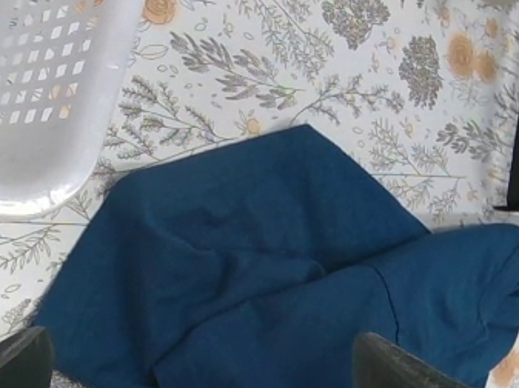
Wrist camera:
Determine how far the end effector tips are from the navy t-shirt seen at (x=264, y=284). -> 26.8 centimeters.
